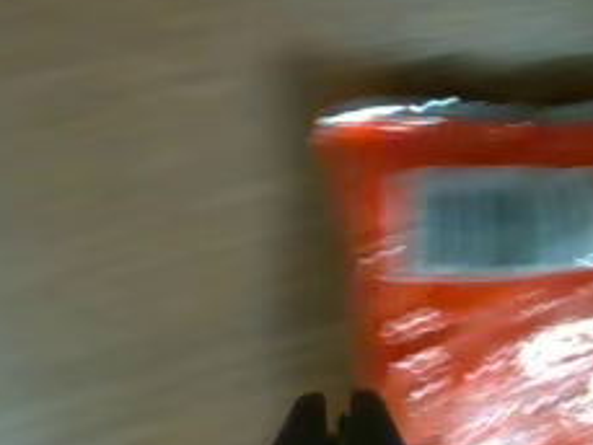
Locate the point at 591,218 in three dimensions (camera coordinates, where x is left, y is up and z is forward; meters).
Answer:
(-0.059, 0.001, 0.165)

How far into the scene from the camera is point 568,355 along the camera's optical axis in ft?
0.578

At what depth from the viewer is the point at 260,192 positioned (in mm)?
182

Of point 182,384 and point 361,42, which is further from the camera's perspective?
point 182,384

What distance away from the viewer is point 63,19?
15.3cm

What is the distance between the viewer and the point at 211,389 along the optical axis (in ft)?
0.693

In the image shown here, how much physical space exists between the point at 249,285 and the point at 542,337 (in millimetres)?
66

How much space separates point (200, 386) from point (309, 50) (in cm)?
9.0

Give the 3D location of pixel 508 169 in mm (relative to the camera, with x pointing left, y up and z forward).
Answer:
(-43, 11, 166)

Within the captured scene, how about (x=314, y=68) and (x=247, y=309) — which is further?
(x=247, y=309)

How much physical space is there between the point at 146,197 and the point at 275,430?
0.079 m

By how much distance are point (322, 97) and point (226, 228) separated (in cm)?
3.7

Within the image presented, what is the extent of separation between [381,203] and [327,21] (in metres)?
0.037

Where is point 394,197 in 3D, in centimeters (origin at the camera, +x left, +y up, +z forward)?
(-1.9, 0.5, 16.4)

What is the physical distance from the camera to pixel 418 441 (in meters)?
0.185

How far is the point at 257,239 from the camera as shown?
189 millimetres

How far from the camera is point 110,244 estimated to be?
183 mm

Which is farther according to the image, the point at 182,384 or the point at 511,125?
the point at 182,384

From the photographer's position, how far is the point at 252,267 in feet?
0.633

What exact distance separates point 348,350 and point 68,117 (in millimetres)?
91

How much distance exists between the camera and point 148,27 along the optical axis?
15.6 centimetres
